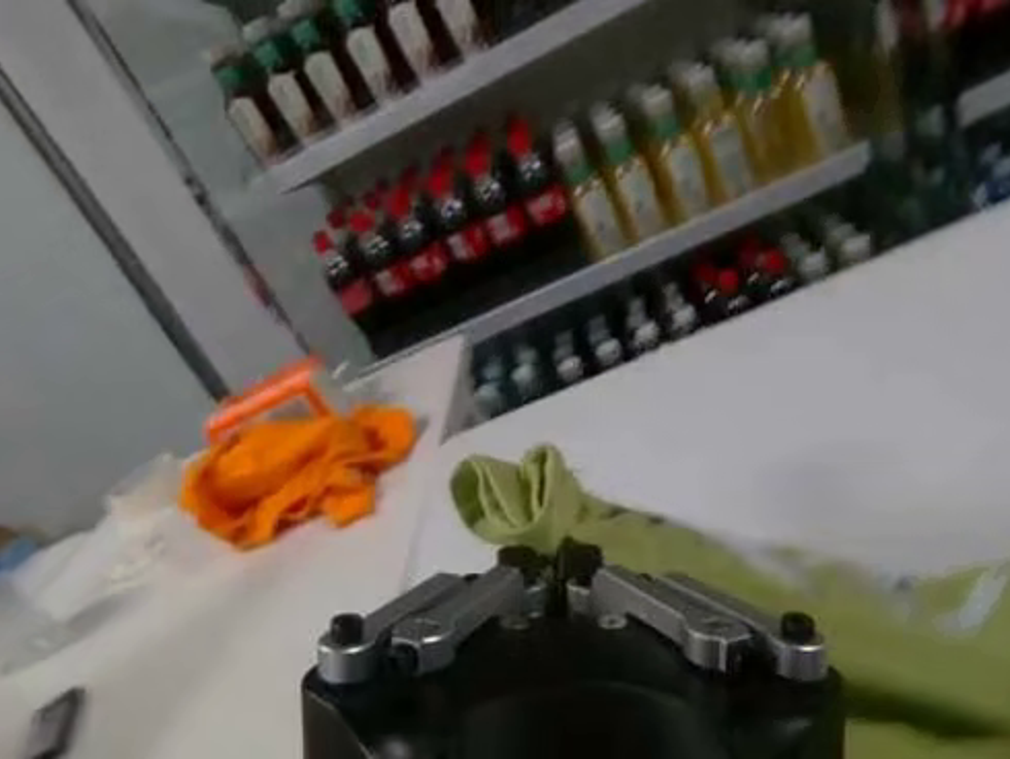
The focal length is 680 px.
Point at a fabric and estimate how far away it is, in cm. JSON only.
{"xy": [289, 471], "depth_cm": 70.0}
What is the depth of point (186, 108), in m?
1.20
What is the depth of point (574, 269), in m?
1.12
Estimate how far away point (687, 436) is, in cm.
50.2
